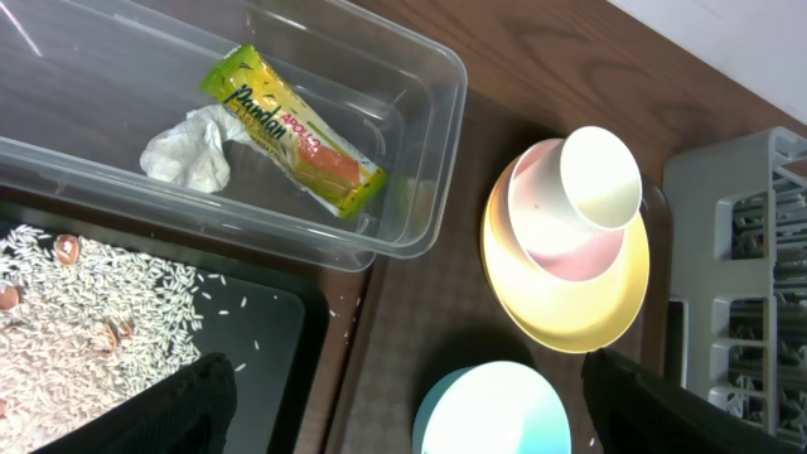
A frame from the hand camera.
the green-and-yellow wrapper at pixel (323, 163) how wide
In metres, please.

0.044

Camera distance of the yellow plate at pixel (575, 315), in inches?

14.7

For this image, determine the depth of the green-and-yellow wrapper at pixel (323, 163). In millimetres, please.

299

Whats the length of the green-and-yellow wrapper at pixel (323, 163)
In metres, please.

0.132

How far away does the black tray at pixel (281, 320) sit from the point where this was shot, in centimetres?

28.8

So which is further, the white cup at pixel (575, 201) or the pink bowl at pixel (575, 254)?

pink bowl

